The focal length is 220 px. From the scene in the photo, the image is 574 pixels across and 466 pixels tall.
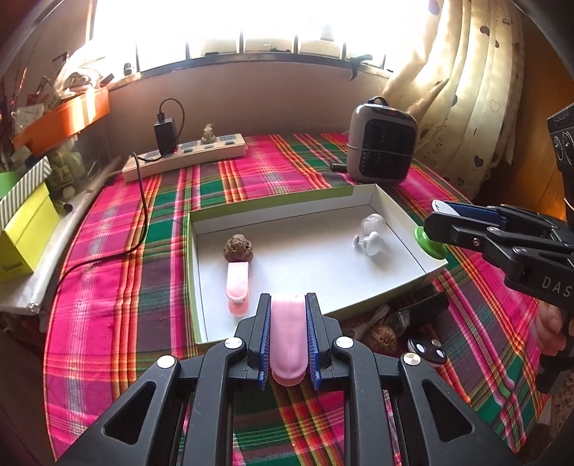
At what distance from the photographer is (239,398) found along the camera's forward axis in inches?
5.14

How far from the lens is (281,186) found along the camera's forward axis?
0.32m

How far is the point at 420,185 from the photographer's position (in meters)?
0.37

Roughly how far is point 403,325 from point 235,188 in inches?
10.80

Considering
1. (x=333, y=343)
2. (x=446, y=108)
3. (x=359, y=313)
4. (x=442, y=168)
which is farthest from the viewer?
(x=442, y=168)

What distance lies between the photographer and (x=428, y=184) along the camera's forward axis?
38.1 cm

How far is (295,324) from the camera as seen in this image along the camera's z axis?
0.332ft

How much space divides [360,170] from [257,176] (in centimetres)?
16.3

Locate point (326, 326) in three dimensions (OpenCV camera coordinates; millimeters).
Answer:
(17, 35, 89)

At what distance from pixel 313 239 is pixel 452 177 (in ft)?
2.81

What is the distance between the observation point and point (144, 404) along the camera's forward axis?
0.05m

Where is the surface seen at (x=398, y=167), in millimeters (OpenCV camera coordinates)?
(184, -126, 315)

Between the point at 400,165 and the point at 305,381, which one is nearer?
the point at 305,381

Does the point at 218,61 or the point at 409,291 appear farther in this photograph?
the point at 218,61

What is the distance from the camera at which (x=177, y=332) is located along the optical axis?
162mm

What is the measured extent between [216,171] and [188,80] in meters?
0.30

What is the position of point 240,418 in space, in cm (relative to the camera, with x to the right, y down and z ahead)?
(-3.3, 12.5, 12.0)

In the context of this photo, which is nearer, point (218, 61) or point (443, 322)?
point (443, 322)

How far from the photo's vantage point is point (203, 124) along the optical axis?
484 millimetres

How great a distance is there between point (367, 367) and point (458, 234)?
9.6cm

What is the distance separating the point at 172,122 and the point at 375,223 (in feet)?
1.25

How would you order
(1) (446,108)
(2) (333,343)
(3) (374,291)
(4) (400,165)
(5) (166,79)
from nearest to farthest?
(2) (333,343) → (3) (374,291) → (4) (400,165) → (5) (166,79) → (1) (446,108)

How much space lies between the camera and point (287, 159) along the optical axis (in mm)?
397
